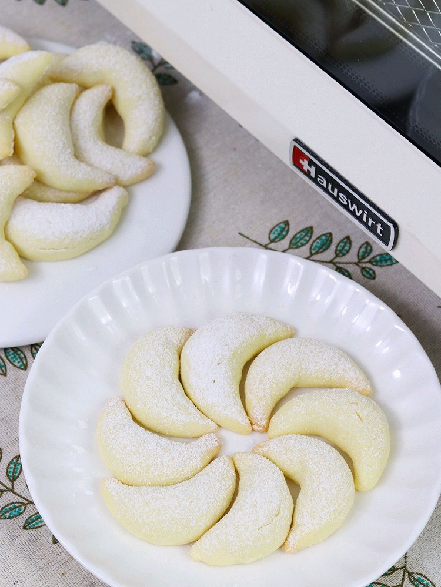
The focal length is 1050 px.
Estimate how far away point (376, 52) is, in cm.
43.0
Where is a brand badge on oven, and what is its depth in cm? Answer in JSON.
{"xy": [344, 194], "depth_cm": 47.1}
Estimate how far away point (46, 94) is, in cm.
53.8
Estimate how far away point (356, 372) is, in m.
0.480
